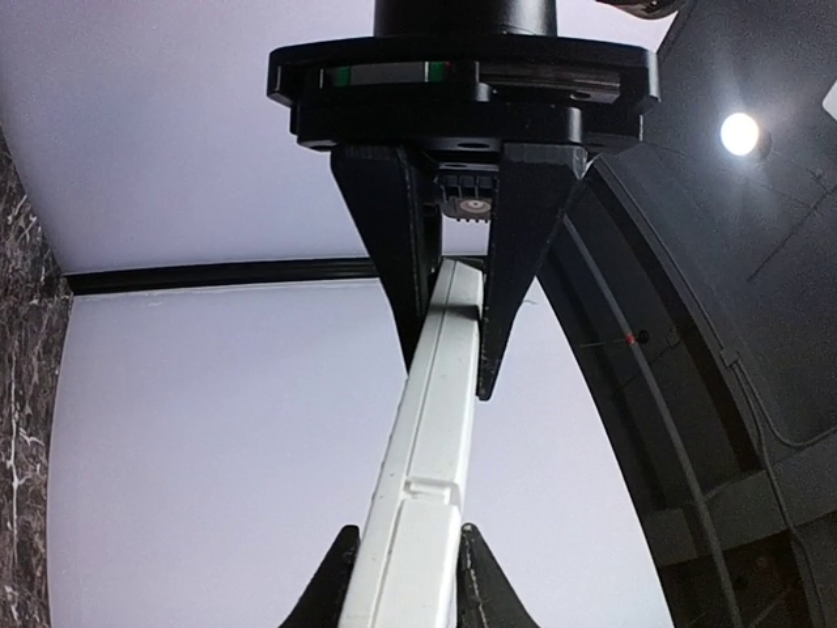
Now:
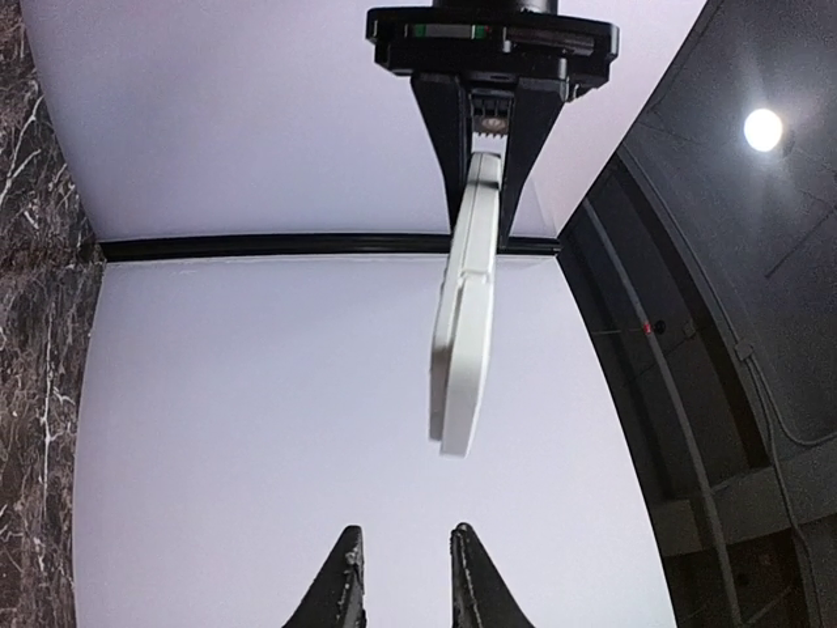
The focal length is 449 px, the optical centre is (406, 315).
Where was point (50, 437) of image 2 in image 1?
[18, 481]
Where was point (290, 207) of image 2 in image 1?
[258, 234]
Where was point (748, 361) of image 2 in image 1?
[735, 366]
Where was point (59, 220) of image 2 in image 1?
[20, 254]
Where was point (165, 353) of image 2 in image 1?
[134, 390]
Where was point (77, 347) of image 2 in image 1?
[44, 385]
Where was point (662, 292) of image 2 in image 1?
[644, 302]
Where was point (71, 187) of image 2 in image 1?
[32, 219]
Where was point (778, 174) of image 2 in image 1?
[756, 177]
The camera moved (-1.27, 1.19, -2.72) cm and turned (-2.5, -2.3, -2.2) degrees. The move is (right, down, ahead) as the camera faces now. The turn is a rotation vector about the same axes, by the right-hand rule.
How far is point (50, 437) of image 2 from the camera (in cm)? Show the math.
In image 1: (18, 481)
Lens distortion: too large to triangulate
Estimated depth ≈ 43.7 cm
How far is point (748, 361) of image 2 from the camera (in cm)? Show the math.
In image 1: (735, 366)
Lens distortion: too large to triangulate
Estimated depth ≈ 185.4 cm
